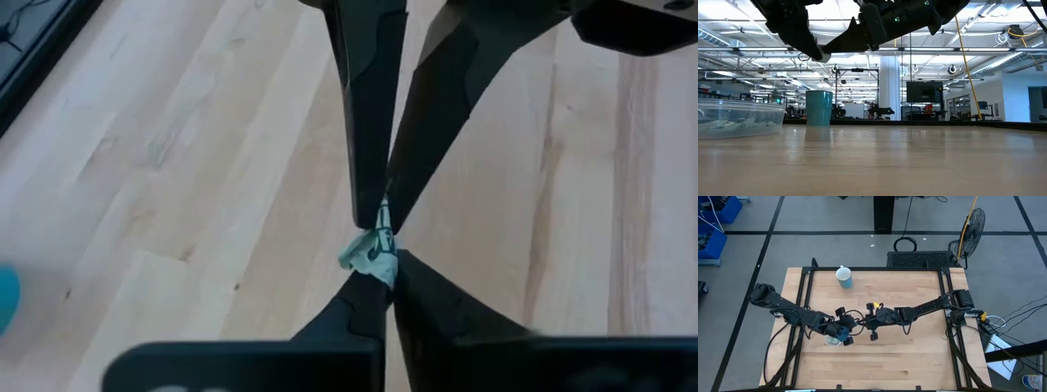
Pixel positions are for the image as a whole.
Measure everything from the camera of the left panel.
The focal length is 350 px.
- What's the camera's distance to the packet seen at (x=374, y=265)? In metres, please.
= 0.092
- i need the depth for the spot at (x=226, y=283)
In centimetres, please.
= 24.5
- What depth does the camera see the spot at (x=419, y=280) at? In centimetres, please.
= 8.3
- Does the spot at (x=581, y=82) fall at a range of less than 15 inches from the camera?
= yes
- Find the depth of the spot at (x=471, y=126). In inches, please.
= 10.5
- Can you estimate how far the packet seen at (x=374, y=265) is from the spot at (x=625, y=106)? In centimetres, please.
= 26.8
